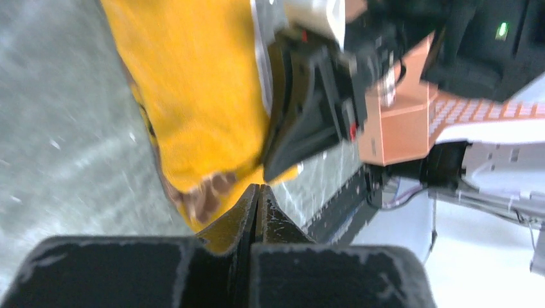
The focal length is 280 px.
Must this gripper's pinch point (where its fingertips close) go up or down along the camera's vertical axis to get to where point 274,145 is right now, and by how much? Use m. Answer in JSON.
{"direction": "up", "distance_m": 0.027}

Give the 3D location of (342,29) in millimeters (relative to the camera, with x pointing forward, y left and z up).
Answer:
(188, -48, 86)

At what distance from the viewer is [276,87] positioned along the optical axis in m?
0.233

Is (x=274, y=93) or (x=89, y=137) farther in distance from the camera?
(x=274, y=93)

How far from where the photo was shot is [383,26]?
22.0cm

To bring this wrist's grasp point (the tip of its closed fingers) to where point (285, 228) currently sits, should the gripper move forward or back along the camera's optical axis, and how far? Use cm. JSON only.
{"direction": "back", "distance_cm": 6.5}

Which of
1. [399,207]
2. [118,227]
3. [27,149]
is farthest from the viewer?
[399,207]

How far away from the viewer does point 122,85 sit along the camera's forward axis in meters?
0.197

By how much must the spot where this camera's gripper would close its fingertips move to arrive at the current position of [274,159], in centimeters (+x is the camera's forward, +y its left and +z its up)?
(9.4, -0.9, 1.4)

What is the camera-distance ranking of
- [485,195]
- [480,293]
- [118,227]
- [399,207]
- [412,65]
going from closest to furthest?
[118,227]
[412,65]
[399,207]
[485,195]
[480,293]

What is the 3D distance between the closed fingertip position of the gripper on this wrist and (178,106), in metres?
0.095

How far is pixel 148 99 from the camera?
18.7 centimetres

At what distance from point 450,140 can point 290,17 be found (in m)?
0.397

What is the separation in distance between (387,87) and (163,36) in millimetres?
335

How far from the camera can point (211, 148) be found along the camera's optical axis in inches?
8.89

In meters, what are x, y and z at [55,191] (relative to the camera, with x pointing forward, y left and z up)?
(0.178, 0.141, -0.023)

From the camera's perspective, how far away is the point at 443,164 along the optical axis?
45.4 cm

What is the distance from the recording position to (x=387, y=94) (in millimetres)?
418

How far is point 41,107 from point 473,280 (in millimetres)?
1275

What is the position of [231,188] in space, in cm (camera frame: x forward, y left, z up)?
(23.8, 3.5, -2.9)

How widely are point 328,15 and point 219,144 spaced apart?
125 mm

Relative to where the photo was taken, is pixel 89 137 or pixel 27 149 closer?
pixel 27 149

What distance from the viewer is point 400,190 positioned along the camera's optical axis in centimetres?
62.0

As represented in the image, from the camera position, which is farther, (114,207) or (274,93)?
(274,93)

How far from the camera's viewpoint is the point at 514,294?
0.909 m

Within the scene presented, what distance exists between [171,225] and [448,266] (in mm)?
1129

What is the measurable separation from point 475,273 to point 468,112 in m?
0.758
